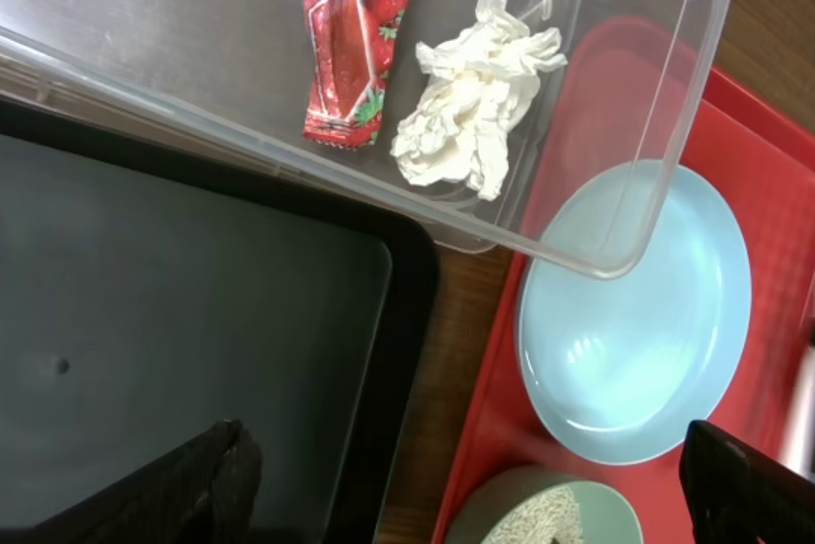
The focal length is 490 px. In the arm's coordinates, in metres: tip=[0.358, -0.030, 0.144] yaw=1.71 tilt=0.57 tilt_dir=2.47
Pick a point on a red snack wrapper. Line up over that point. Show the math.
Red snack wrapper: at (353, 24)
Where the gripper would land: (333, 319)
Offset right in the picture ≈ 0.005 m
Offset up in the picture ≈ 0.130 m
Picture right, in the arm's axes = (cos(yaw), sin(yaw)) = (cos(1.71), sin(1.71)) = (-0.139, 0.990)
Picture up, in the arm's axes = (-sin(yaw), cos(yaw)) = (-0.990, -0.139)
Move = offset right * picture right + offset up * picture up = 0.005 * (-0.139, 0.990) + 0.130 * (-0.990, -0.139) = (-0.129, -0.013) m
New position = tip + move = (0.358, -0.030) + (-0.129, -0.013) = (0.229, -0.043) m
Distance to move = sqrt((-0.129)^2 + (-0.013)^2) = 0.130 m
Lined up before moving (within 0.02 m)? 0.130 >= 0.02, so no
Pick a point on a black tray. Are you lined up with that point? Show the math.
Black tray: at (206, 287)
Where the gripper would land: (333, 319)
Offset right in the picture ≈ -0.054 m
Offset up in the picture ≈ 0.018 m
Picture right, in the arm's axes = (cos(yaw), sin(yaw)) = (cos(1.71), sin(1.71)) = (-0.139, 0.990)
Picture up, in the arm's axes = (-sin(yaw), cos(yaw)) = (-0.990, -0.139)
Move = offset right * picture right + offset up * picture up = -0.054 * (-0.139, 0.990) + 0.018 * (-0.990, -0.139) = (-0.010, -0.056) m
New position = tip + move = (0.358, -0.030) + (-0.010, -0.056) = (0.348, -0.086) m
Distance to move = sqrt((-0.010)^2 + (-0.056)^2) = 0.057 m
Lined up (within 0.02 m)? 0.057 >= 0.02, so no
